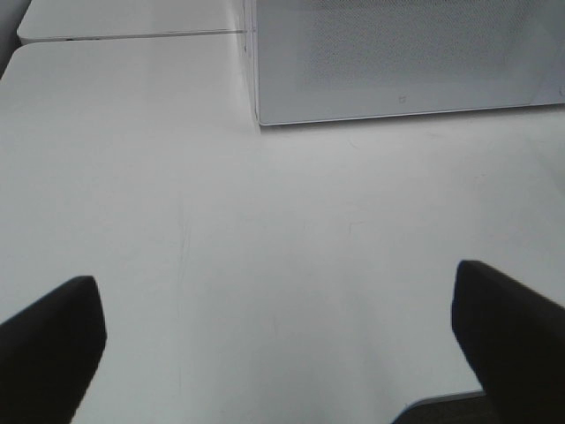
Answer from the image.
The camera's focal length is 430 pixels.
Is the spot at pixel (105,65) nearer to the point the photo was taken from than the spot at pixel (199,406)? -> No.
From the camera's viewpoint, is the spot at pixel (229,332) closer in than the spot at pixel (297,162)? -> Yes.
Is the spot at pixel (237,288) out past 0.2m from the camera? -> Yes.
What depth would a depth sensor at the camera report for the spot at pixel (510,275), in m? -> 0.412m.
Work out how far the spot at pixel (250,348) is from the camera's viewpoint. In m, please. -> 0.366m.
